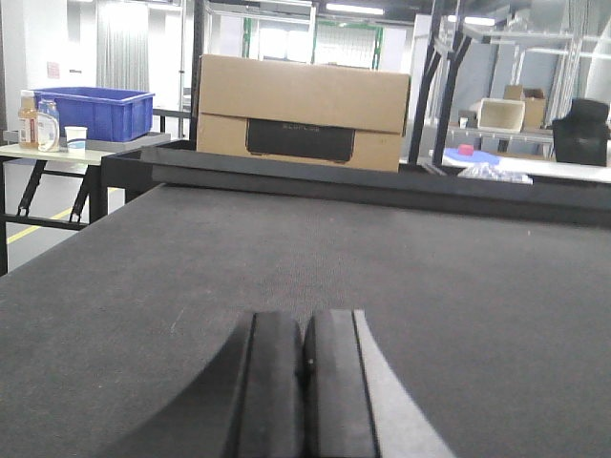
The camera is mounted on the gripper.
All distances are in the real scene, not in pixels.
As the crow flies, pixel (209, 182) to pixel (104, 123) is 0.66 meters.
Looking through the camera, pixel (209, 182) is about 1.07 meters away.
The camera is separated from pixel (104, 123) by 1.53 meters.
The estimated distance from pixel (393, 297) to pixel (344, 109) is 0.58 meters.
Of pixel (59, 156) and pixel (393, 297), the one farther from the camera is pixel (59, 156).
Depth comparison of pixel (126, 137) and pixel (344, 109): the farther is pixel (126, 137).
